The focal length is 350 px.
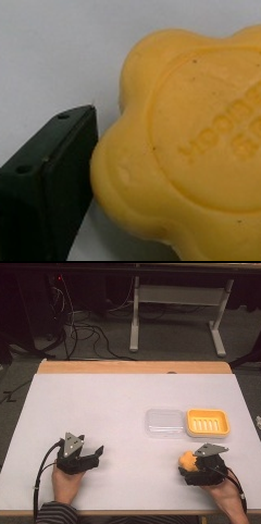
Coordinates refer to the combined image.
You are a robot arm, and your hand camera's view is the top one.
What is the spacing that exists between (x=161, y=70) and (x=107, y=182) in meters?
0.027

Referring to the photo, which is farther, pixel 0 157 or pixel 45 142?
pixel 0 157

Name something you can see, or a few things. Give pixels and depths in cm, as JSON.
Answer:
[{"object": "yellow flower-shaped soap", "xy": [231, 157], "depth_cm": 7.0}]

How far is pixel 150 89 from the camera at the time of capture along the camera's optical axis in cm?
7.7

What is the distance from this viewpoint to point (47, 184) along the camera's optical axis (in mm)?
68

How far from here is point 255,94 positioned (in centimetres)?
7.3

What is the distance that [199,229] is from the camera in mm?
69

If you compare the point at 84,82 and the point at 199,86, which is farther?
the point at 84,82

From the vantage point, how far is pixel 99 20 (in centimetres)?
12.7

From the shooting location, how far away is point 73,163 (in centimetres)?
7.8

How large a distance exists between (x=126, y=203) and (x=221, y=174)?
0.020m

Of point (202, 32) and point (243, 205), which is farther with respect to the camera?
point (202, 32)

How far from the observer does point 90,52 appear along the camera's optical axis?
0.402ft

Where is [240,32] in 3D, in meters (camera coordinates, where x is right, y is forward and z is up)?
(0.027, 0.083, 0.024)

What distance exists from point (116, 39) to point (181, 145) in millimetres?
64

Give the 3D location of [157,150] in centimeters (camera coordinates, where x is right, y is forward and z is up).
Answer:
(0.6, 7.2, -0.4)

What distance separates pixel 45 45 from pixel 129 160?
7.0cm

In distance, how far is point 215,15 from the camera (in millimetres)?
122
